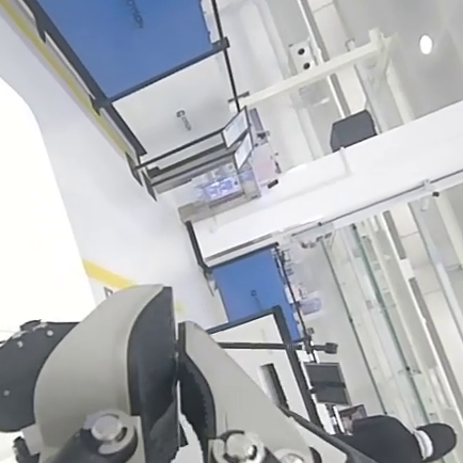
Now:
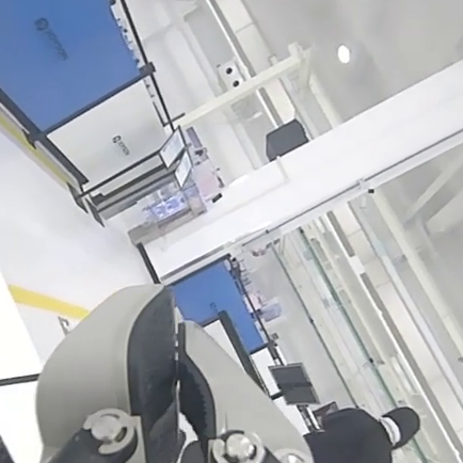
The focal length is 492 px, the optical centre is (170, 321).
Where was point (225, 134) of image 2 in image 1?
[288, 119]
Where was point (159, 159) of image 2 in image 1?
[220, 138]
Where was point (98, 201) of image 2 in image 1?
[154, 174]
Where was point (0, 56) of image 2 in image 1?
[76, 17]
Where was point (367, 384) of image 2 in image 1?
[399, 392]
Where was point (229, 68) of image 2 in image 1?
[302, 49]
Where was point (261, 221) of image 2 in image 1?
[315, 213]
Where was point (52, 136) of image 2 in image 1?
[117, 103]
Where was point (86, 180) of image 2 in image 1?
[145, 152]
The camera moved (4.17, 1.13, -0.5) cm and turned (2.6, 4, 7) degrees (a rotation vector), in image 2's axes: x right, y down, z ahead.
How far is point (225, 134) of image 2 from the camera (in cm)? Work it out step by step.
Match in image 1: (288, 119)
Lens distortion: small
Without the rotation = (288, 119) rotated by (-2.6, -4, -7) degrees = (227, 137)
Shift in y = 137 - 134 = 3 px, too small to triangulate
Depth by eye ≈ 450.2 cm
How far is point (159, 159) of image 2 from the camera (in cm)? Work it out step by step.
Match in image 1: (220, 138)
Lens distortion: small
Without the rotation = (220, 138) rotated by (-2.6, -4, -7) degrees = (164, 161)
Shift in x = 164 - 159 = 5 px, too small to triangulate
Depth by eye ≈ 368.1 cm
